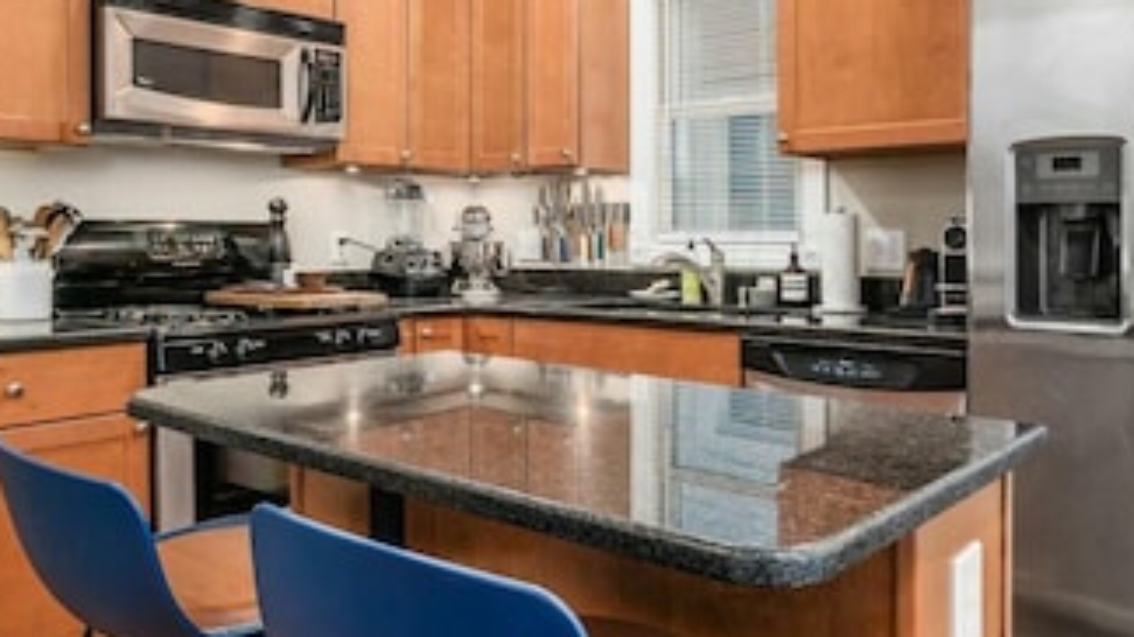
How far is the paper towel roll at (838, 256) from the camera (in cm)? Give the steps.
Edges: (836, 210), (840, 315)
True size ~ 32.6 cm
Size in the image = sqrt((840 - 836)**2 + (315 - 210)**2) = 105 px
Focal length ~ 1040 px
Distance from the camera = focal length * true size / size in the image = 1040 * 32.6 / 105 = 322.9 cm
